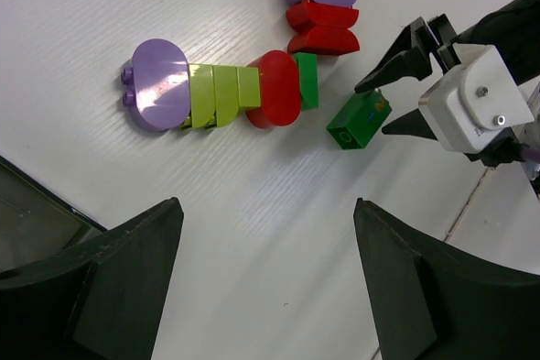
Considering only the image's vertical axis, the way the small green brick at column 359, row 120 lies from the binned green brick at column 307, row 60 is down.
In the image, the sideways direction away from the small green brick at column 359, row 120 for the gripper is left.
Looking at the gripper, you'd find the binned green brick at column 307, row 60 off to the right in this shot.
